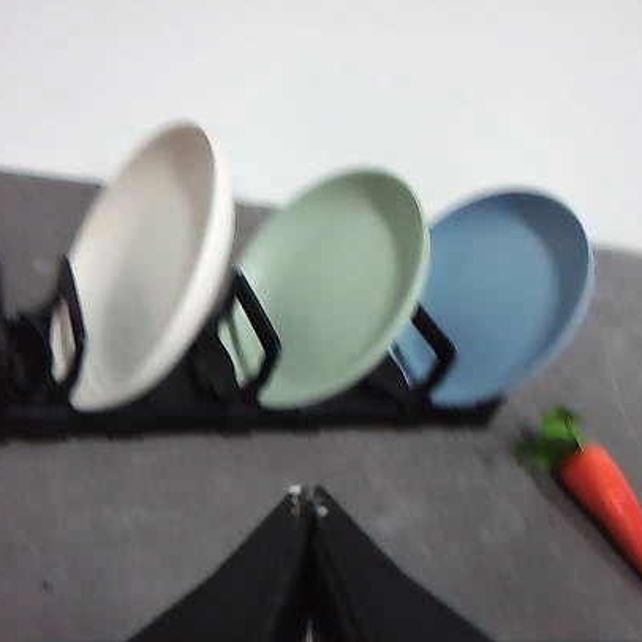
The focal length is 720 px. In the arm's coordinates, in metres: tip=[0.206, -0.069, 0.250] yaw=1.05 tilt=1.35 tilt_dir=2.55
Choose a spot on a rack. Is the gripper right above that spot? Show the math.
Rack: pixel (203, 397)
Spot straight below the gripper: below the picture
Offset right in the picture ≈ -0.013 m
Offset up in the picture ≈ 0.344 m
Picture right, in the arm's axes = (cos(yaw), sin(yaw)) = (cos(1.05), sin(1.05)) = (0.498, 0.867)
Picture up, in the arm's axes = (-sin(yaw), cos(yaw)) = (-0.867, 0.498)
Move = offset right × picture right + offset up × picture up = -0.013 × (0.498, 0.867) + 0.344 × (-0.867, 0.498) = (-0.305, 0.160) m
New position = tip + move = (0.206, -0.069) + (-0.305, 0.160) = (-0.099, 0.091) m
Length of the move = √((-0.305)² + 0.160²) = 0.344 m
Lined up (within 0.02 m)? 0.344 ≥ 0.02, so no
